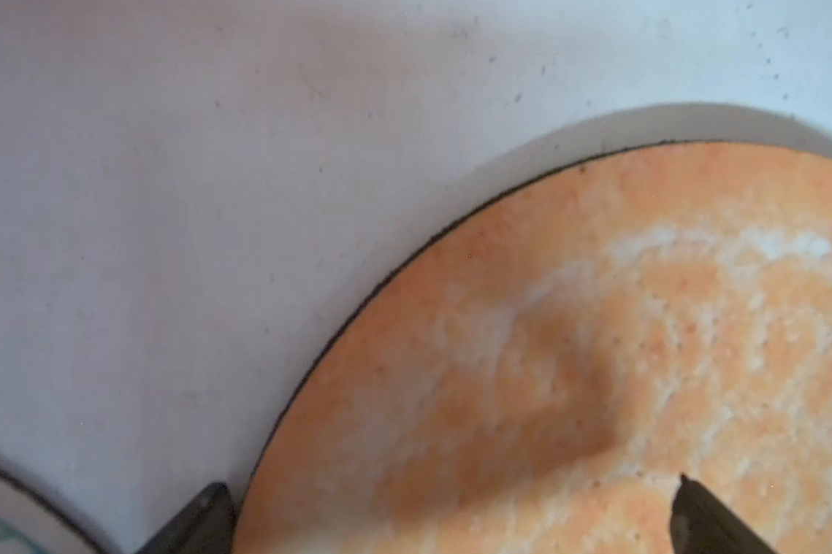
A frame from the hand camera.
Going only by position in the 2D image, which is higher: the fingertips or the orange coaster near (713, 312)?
the orange coaster near (713, 312)
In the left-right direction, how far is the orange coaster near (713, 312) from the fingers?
6.3 cm right
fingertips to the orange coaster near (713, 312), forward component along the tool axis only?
3.4 cm
